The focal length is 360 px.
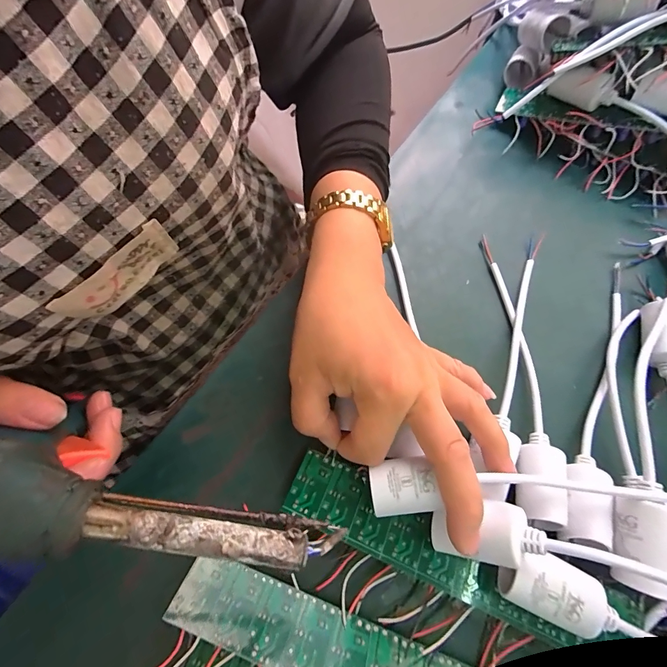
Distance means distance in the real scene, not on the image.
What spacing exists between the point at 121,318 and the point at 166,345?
1.39 inches

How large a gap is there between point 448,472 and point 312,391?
0.255ft

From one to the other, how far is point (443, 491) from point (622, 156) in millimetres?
337

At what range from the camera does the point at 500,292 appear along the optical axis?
0.920 feet

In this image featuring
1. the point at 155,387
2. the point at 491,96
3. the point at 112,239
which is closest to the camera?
the point at 112,239

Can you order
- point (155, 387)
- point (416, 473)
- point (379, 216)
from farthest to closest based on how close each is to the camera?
1. point (155, 387)
2. point (379, 216)
3. point (416, 473)

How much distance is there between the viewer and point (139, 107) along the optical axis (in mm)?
144

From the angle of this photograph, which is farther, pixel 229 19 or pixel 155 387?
pixel 155 387

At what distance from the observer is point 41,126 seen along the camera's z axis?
0.13 m

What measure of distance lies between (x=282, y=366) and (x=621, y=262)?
11.31 inches

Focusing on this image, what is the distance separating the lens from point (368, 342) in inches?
7.17

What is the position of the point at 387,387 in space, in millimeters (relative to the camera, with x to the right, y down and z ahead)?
(26, 26, 175)

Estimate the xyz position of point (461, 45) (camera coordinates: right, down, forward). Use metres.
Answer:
(0.176, -0.396, 0.498)

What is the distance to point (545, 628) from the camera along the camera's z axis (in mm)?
184

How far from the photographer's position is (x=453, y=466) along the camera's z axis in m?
0.17

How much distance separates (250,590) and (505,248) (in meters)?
0.30

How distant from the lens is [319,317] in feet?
0.62

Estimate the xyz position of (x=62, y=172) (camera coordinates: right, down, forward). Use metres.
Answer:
(-0.103, -0.061, 0.137)

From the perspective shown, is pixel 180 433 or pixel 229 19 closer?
pixel 229 19

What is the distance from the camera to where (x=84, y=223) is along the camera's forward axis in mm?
148

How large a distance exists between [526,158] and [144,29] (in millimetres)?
323

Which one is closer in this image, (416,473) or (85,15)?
(85,15)

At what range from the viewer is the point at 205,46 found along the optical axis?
155 millimetres
